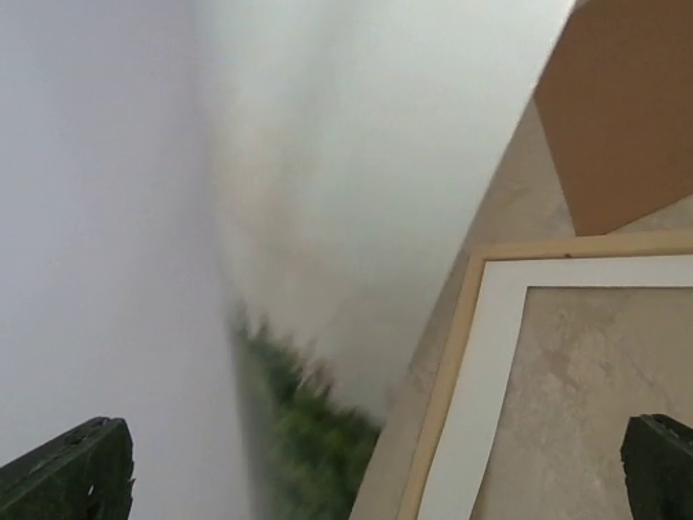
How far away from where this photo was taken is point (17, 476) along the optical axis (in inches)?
2.84

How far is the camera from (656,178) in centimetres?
43.1

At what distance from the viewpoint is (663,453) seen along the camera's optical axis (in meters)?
0.080

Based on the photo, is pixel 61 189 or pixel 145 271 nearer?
pixel 61 189

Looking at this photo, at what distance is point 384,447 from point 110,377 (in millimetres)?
257

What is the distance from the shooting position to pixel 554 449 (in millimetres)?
393

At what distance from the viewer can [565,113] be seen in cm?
54.0

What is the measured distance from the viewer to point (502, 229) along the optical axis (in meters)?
0.533

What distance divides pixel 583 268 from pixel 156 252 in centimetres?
37.6

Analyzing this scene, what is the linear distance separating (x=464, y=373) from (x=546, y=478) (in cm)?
12.1

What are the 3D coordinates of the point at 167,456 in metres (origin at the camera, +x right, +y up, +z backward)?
(-0.165, -0.181, -0.500)

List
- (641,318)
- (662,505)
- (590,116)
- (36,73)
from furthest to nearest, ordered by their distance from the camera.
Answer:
(590,116) → (36,73) → (641,318) → (662,505)

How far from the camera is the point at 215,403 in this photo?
0.530 metres

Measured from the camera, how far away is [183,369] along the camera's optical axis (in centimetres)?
51.1

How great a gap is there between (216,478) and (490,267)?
1.106 feet

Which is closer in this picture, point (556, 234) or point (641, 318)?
point (641, 318)

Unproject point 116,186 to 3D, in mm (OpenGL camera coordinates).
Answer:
(-200, 64, -475)

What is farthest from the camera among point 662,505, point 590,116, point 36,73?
point 590,116

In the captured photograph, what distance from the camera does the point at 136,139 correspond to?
0.486 m

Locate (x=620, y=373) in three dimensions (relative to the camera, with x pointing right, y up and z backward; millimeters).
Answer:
(201, -83, -382)

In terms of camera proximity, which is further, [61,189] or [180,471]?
[180,471]

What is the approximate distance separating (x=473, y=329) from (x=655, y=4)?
370 mm

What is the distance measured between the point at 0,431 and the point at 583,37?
0.661m
